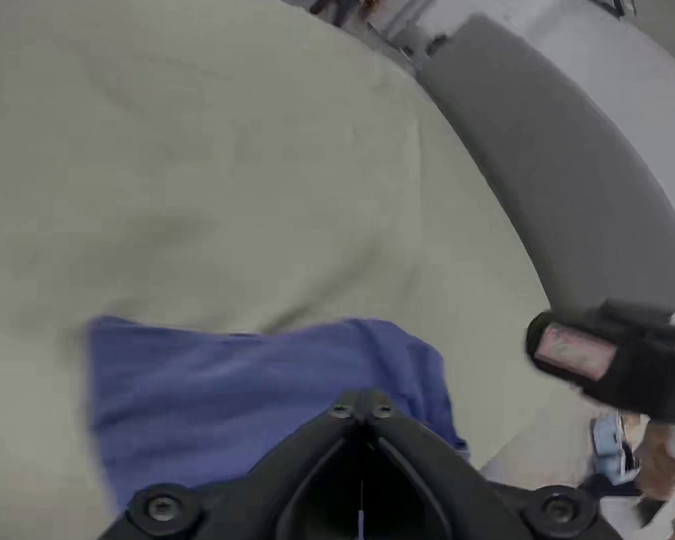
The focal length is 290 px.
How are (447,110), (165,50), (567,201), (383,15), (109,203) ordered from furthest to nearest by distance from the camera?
(383,15) > (447,110) > (567,201) > (165,50) > (109,203)

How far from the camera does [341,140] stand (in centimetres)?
41.7

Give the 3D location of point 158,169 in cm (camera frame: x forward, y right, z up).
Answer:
(21.9, -16.4, 9.0)

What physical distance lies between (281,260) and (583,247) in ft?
2.799

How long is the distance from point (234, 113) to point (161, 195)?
0.535 ft

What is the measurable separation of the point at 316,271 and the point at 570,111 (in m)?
0.987

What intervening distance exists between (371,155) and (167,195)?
1.098 feet

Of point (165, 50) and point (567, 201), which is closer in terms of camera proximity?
point (165, 50)

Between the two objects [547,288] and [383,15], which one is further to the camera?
[383,15]

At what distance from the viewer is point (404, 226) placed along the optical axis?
39.8cm

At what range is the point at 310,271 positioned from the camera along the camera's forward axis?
0.877 ft

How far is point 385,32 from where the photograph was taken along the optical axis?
15.350 feet

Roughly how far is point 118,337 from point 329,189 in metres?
0.274

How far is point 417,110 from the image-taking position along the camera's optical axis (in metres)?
0.794

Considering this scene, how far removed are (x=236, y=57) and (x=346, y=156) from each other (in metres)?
0.263

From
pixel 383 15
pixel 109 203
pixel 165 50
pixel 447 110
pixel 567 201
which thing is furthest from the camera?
pixel 383 15

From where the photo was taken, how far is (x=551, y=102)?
0.672 m

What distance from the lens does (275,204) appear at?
0.920ft

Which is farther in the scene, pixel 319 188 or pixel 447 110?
pixel 447 110

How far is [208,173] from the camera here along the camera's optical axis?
250 millimetres

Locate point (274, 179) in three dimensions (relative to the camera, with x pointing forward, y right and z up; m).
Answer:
(0.296, -0.069, 0.098)

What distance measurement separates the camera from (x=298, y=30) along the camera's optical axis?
611 mm

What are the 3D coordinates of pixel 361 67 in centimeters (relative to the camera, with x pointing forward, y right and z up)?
(70.8, 6.0, 59.8)
